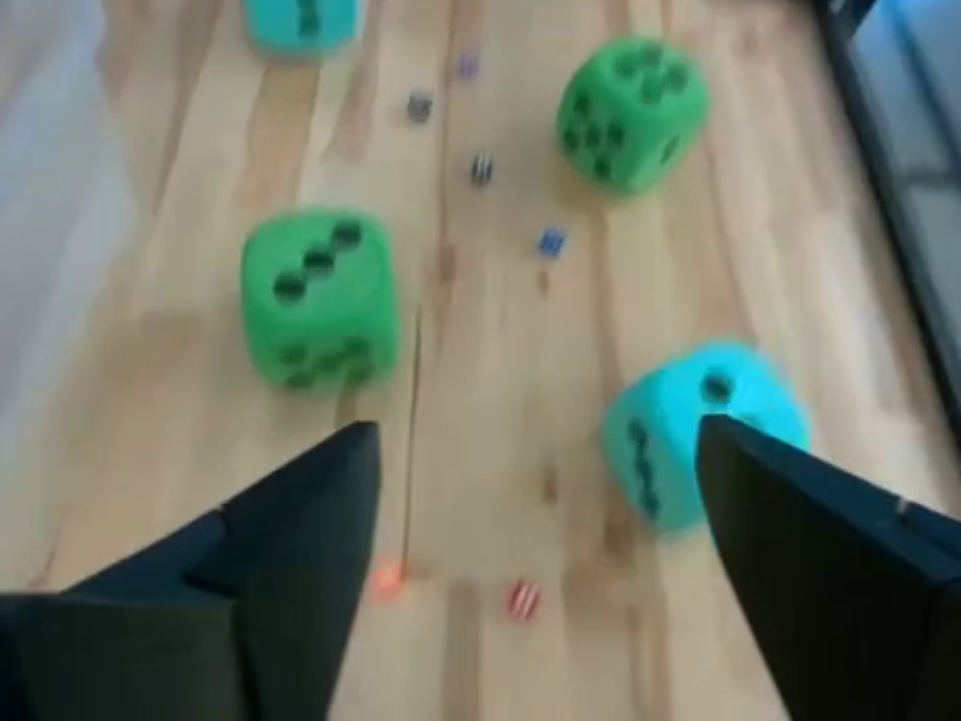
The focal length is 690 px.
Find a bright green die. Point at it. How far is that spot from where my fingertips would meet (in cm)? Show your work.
Where the fingertips would meet: at (555, 457), depth: about 10.9 cm
Bright green die: at (634, 105), depth: about 44.6 cm
Forward = object depth - fingertip depth = 44.6 - 10.9 = 33.7 cm
Right of the fingertips: about 8.4 cm
Down from the fingertips: about -17.2 cm
Straight-line distance = sqrt(forward^2 + right^2 + down^2) = sqrt(33.7^2 + 8.4^2 + (-17.2)^2) = 38.8 cm
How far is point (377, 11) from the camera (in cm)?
57.2
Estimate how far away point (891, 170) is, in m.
0.552
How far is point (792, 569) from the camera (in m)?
0.080
